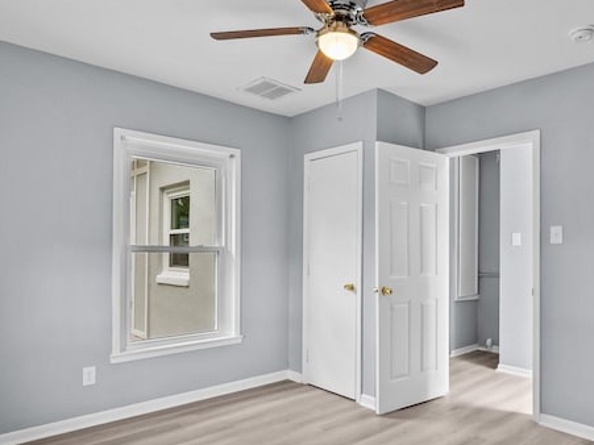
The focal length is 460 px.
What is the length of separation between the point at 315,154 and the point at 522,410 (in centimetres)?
284

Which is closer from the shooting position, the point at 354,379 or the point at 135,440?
the point at 135,440

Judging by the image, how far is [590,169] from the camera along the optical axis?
3128 millimetres

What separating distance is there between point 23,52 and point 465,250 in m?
4.81

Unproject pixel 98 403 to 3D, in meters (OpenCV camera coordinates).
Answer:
(-1.46, 1.34, 3.48)

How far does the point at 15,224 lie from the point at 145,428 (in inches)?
65.3

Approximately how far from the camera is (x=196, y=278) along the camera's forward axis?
4377mm

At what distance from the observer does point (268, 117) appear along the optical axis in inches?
182

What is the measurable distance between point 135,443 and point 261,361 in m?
1.50

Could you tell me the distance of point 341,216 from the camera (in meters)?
4.11

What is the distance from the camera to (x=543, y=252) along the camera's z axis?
11.0 feet

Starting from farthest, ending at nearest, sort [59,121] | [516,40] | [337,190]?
[337,190] → [59,121] → [516,40]

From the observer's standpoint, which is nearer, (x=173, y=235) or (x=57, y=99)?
(x=57, y=99)

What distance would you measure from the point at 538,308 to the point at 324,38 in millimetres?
2460

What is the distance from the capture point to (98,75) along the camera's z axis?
3.64 metres

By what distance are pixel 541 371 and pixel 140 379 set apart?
308cm

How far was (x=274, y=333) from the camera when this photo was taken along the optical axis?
4.54 meters

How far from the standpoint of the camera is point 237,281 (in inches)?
169

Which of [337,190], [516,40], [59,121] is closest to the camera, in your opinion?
[516,40]

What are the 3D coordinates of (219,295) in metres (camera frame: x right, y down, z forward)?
(-0.71, 0.68, 4.35)

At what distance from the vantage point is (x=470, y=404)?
12.1 feet

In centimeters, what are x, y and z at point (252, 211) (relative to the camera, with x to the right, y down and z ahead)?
(-41, -10, 446)

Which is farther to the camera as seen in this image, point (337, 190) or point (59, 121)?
point (337, 190)
